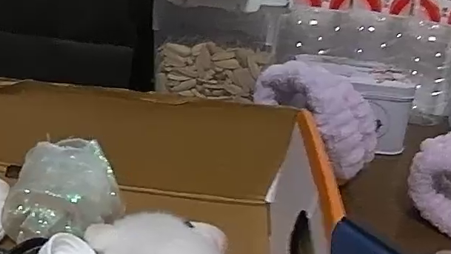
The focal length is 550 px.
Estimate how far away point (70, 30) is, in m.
0.493
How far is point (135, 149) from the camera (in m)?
0.357
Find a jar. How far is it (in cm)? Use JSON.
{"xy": [212, 38], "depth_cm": 45.9}
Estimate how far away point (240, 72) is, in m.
0.457
